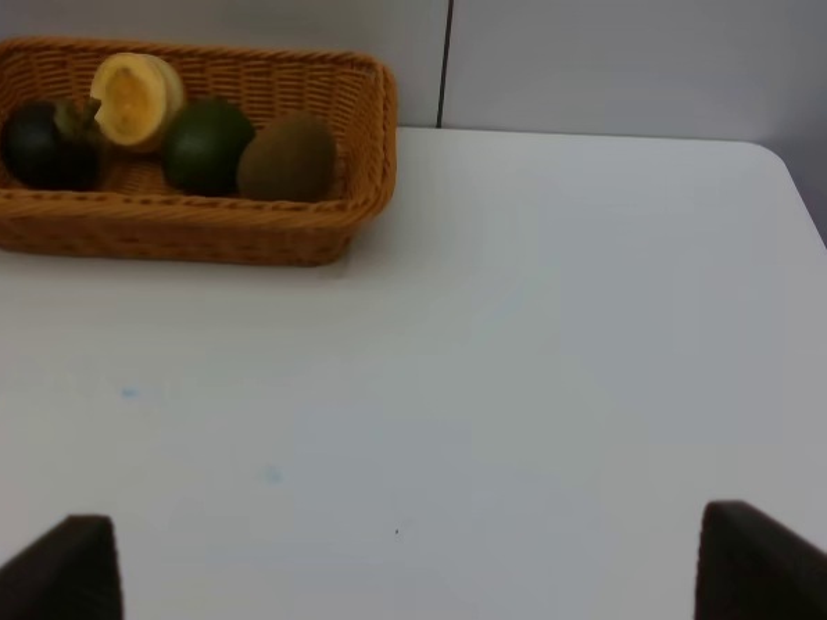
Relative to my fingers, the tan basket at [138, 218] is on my left.
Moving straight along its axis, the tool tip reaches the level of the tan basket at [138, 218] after thirty-seven centimetres.
